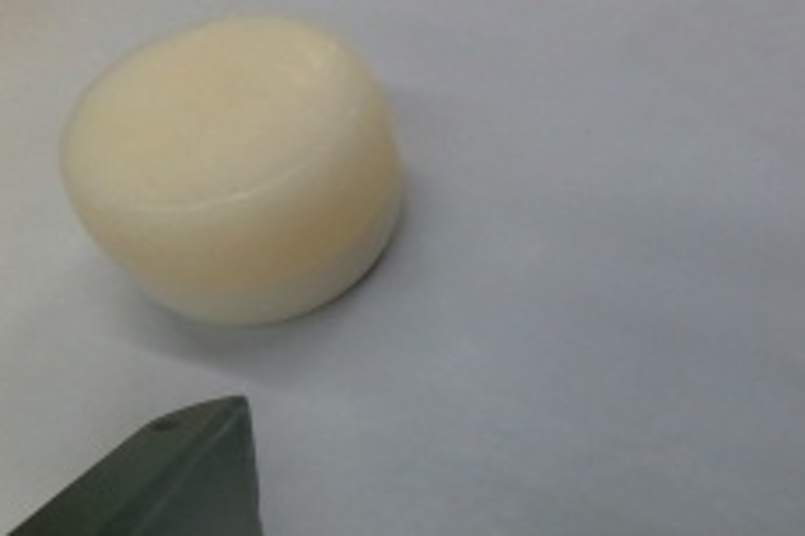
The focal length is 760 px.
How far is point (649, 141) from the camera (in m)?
0.185
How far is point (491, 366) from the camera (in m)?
0.158
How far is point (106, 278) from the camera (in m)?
0.178
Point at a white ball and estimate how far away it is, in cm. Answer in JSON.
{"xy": [229, 145], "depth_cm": 14.6}
